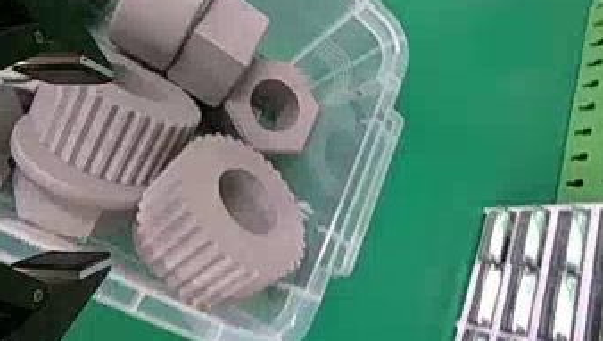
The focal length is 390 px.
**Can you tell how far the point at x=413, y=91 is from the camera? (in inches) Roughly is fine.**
roughly 21 inches

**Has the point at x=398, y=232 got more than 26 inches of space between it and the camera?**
nope

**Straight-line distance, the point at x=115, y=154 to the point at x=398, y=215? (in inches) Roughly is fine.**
roughly 14 inches

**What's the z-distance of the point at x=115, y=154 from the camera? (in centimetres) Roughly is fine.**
roughly 24 centimetres

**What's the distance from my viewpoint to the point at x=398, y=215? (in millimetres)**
roughly 486 millimetres

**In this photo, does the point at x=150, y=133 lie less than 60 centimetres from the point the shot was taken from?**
yep

